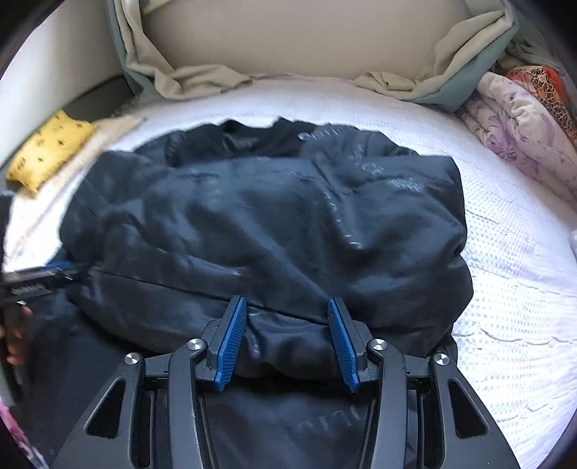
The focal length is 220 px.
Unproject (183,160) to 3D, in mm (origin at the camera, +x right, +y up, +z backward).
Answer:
(-146, 124, -276)

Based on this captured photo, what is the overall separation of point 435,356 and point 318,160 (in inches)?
8.73

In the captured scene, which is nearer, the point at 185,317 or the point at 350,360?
the point at 350,360

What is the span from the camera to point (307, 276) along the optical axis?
0.125m

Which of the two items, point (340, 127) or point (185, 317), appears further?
point (340, 127)

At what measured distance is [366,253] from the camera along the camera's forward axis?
0.394ft

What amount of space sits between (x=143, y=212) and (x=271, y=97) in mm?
489

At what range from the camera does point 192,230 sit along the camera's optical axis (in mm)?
143

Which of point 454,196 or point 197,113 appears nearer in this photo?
point 454,196

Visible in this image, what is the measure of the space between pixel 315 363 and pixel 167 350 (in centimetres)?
8.9

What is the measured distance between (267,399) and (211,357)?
0.057 meters

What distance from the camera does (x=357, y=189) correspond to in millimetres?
151

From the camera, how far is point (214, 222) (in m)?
0.142

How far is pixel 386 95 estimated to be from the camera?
49.6 centimetres

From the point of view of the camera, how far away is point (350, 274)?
121mm

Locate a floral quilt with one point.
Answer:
(519, 122)

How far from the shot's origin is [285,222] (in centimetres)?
14.0

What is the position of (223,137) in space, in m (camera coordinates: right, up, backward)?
(-0.098, 0.172, -0.311)
